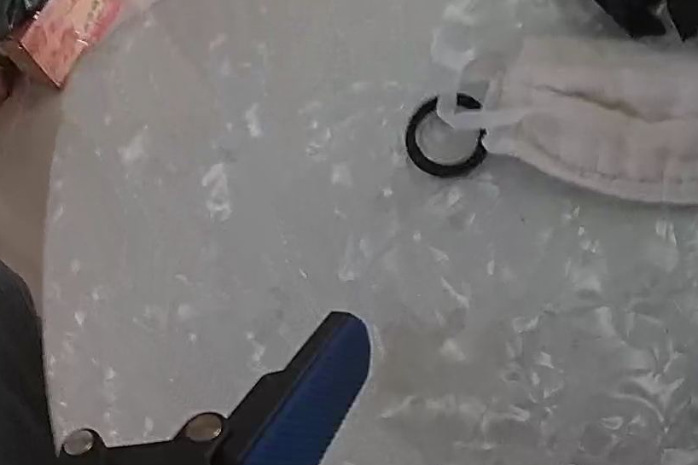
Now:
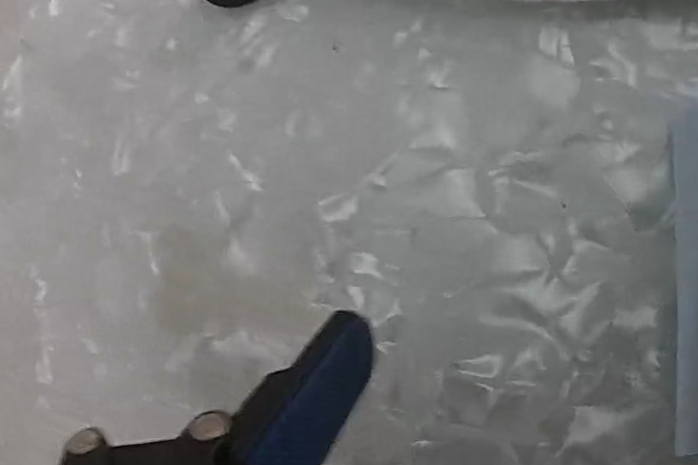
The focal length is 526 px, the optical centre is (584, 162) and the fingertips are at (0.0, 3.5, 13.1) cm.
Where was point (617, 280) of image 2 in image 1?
[694, 377]
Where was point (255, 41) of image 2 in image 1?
[459, 205]
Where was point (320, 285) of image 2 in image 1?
[510, 368]
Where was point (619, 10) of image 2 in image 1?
out of view
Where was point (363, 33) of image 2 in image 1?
[540, 211]
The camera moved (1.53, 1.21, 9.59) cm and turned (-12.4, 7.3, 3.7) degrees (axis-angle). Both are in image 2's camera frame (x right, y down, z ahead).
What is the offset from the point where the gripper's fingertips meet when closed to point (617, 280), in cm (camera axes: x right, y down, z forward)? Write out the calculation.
Match in image 1: (694, 377)
Lens distortion: too large to triangulate
Depth by eye ≈ 13.2 cm
Right of the camera = (x − centre x) × depth ÷ focal length = (617 − 584) × 13.2 ÷ 526 = 0.8 cm
Down from the camera = (y − centre y) × depth ÷ focal length = (280 − 162) × 13.2 ÷ 526 = 3.0 cm
From the fingertips = (right, down, depth) − fingertips = (0.8, 3.0, 13.2) − (0.0, 3.5, 13.1) = (0.8, -0.5, 0.1) cm
Between the fingers? yes
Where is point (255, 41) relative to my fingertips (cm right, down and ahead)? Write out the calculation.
Match in image 1: (459, 205)
Lens distortion: too large to triangulate
Depth by eye ≈ 14.4 cm
Right of the camera ≈ -10.7 cm
Down from the camera ≈ -3.9 cm
From the fingertips = (right, down, depth) − fingertips = (-10.7, -3.9, 14.4) − (0.0, 3.5, 13.1) = (-10.7, -7.4, 1.3) cm
Between the fingers? no
